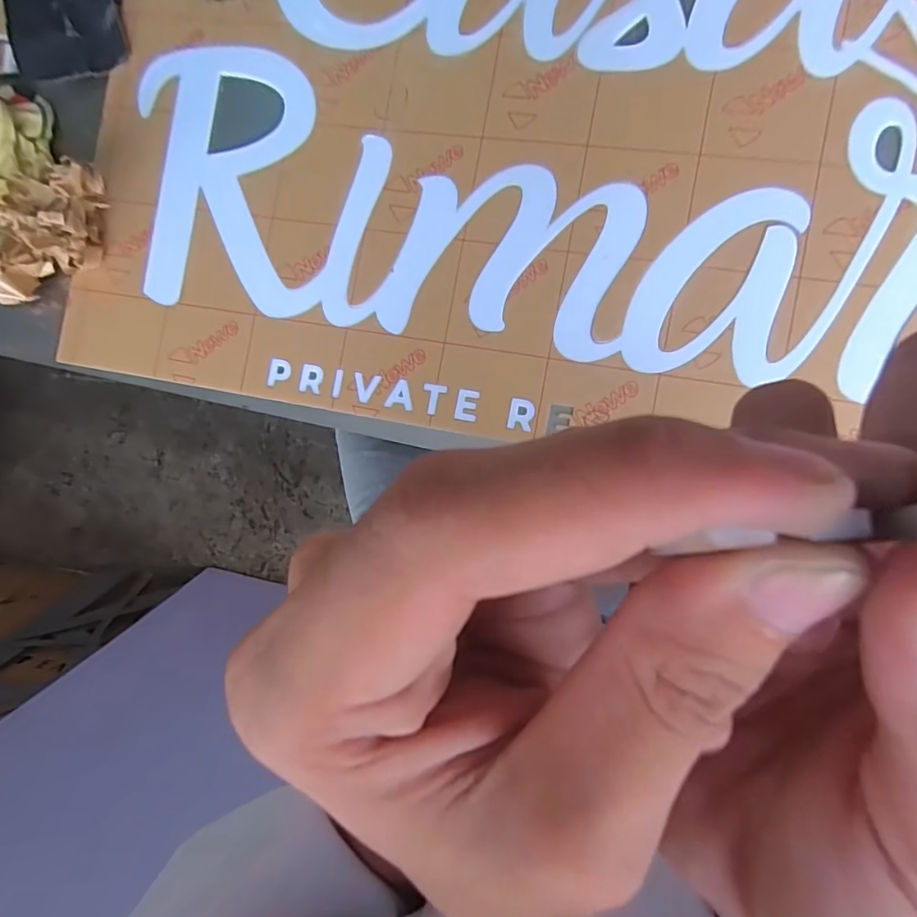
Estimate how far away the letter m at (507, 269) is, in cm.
50.8
